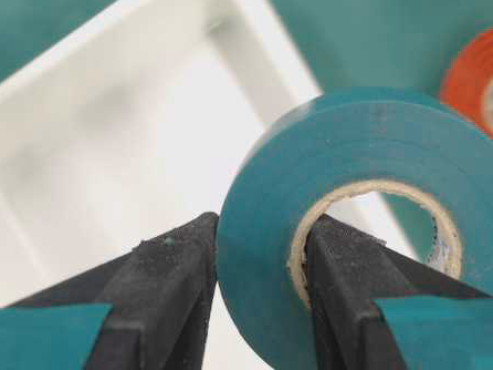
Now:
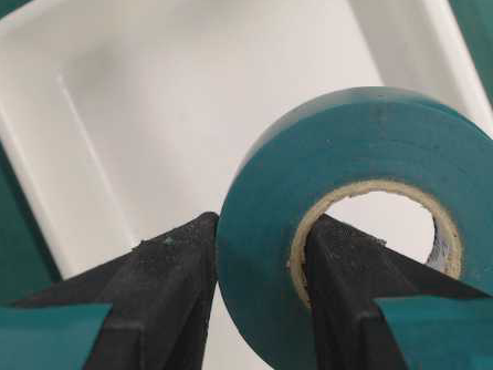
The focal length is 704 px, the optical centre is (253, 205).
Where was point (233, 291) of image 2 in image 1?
moved
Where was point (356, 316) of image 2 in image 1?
on the gripper
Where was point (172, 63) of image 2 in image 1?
[90, 159]
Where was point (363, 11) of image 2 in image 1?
[252, 97]
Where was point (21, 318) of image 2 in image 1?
on the gripper
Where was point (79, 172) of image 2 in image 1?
[17, 267]
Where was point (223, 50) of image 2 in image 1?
[134, 143]
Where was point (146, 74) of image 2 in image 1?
[68, 171]
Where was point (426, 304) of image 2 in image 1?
on the gripper
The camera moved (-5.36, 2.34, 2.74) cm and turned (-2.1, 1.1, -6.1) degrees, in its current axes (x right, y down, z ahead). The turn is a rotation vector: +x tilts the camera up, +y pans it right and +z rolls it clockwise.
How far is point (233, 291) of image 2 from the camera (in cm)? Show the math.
Match in image 1: it moved, so can't triangulate
Depth: about 14.9 cm
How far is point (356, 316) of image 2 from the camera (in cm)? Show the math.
Match in image 1: it moves with the camera, so can't triangulate
Depth: about 9.8 cm
